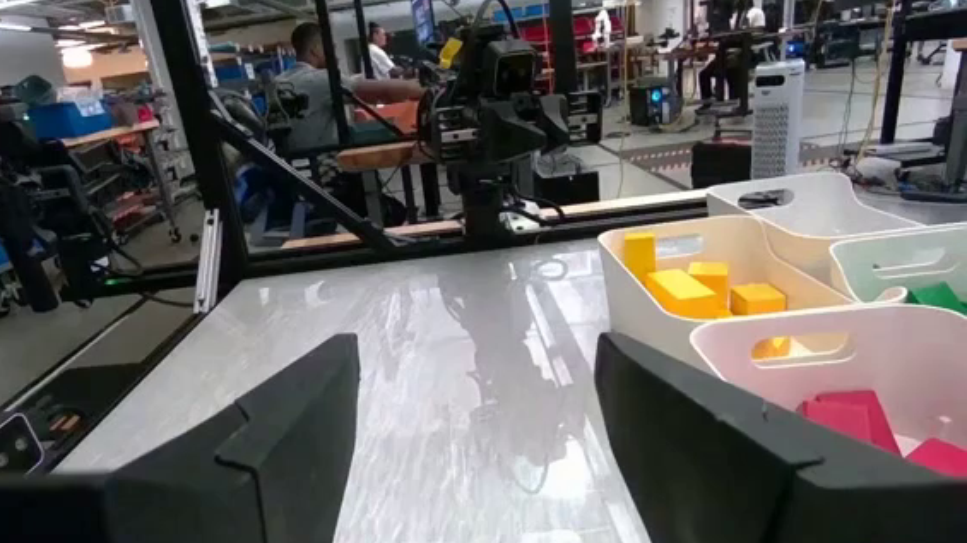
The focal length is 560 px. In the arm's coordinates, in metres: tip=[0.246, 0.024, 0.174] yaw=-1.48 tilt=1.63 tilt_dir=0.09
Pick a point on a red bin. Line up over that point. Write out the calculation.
Red bin: at (848, 386)
Going straight down, the gripper lands: below the image
Offset right in the image ≈ 0.223 m
Offset up in the image ≈ 0.191 m
Image right, in the arm's axes = (cos(yaw), sin(yaw)) = (cos(-1.48), sin(-1.48)) = (0.091, -0.996)
Image up, in the arm's axes = (-sin(yaw), cos(yaw)) = (0.996, 0.091)
Move = offset right * image right + offset up * image up = 0.223 * (0.091, -0.996) + 0.191 * (0.996, 0.091) = (0.211, -0.205) m
New position = tip + move = (0.246, 0.024) + (0.211, -0.205) = (0.457, -0.181) m
Distance to move = sqrt(0.211^2 + (-0.205)^2) = 0.294 m
Lined up before the move (within 0.02 m)? 0.294 >= 0.02, so no
